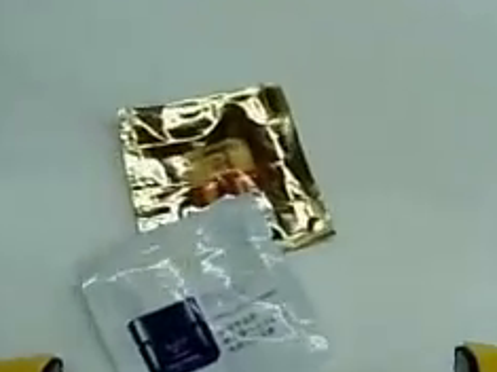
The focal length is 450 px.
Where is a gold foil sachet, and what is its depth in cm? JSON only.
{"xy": [193, 151], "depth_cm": 16.6}
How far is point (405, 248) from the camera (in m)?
0.162
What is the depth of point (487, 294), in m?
0.157
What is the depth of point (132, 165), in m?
0.159
